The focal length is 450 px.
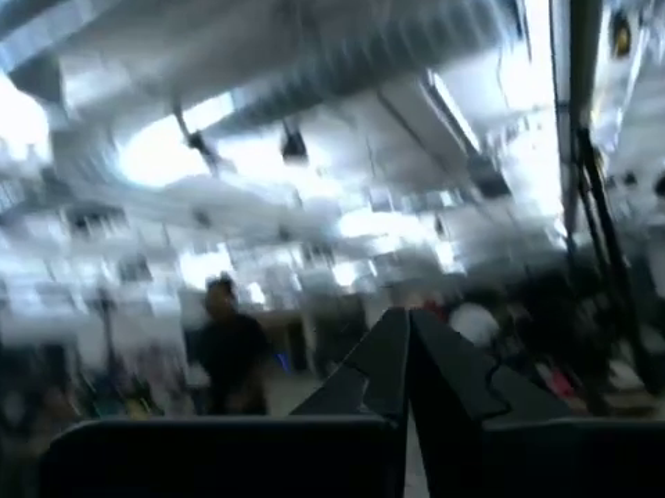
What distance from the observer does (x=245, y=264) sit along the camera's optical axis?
484.9cm

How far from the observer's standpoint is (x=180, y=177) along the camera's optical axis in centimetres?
371.2

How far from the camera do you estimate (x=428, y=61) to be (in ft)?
9.056

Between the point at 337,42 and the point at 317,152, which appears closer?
the point at 337,42

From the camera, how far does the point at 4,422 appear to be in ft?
10.894

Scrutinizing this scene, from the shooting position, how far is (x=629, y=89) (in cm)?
305.2

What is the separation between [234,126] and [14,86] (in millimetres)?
1232

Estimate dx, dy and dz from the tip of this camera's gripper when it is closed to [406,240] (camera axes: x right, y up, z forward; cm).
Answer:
(74.8, 11.1, 447.7)

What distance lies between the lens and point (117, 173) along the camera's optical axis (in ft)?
11.740

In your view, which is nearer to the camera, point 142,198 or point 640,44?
point 640,44

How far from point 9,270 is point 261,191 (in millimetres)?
2146

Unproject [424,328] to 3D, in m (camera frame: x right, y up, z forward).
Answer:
(0.019, -0.016, 0.089)

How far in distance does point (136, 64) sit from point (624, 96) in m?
3.302

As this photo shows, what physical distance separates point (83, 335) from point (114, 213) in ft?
3.524

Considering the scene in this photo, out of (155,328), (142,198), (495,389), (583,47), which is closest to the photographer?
(495,389)

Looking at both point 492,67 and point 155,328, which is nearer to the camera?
point 492,67

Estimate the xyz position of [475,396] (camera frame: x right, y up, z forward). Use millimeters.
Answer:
(20, -21, 62)

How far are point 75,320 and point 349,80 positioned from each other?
3082 mm

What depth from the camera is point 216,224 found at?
4421 millimetres

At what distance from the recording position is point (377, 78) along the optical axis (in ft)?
9.441

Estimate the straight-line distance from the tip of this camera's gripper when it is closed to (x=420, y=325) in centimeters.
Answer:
1.9

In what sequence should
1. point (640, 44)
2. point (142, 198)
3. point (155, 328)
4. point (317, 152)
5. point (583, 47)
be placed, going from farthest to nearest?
1. point (155, 328)
2. point (142, 198)
3. point (317, 152)
4. point (640, 44)
5. point (583, 47)

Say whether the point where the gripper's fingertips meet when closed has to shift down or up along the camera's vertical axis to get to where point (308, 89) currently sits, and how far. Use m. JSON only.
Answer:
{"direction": "up", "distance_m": 1.052}

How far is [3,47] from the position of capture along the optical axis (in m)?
2.492

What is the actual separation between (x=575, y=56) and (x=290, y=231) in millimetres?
2994

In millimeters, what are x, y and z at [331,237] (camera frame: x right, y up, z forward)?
(2, 122, 4754)

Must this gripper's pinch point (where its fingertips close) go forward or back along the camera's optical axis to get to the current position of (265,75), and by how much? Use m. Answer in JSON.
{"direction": "forward", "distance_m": 2.708}
